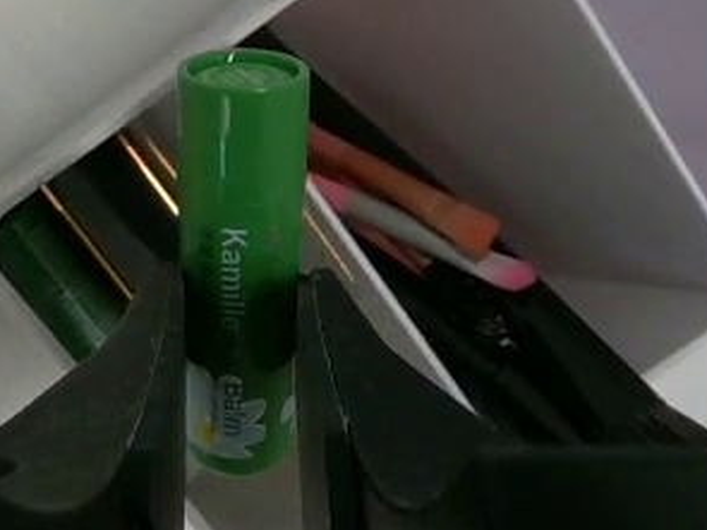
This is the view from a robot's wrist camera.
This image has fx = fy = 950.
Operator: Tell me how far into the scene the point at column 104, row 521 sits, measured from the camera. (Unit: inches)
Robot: Estimated at 2.2 inches.
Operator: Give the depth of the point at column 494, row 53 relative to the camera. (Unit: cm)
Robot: It's 18.2 centimetres away.
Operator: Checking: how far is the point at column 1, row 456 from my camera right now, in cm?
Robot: The point at column 1, row 456 sits about 7.9 centimetres away.
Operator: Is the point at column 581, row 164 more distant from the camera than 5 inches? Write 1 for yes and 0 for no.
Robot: 1
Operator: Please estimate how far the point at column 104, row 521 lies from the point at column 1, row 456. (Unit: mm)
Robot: Roughly 27 millimetres.
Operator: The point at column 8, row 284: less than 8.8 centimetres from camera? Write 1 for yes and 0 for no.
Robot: 0
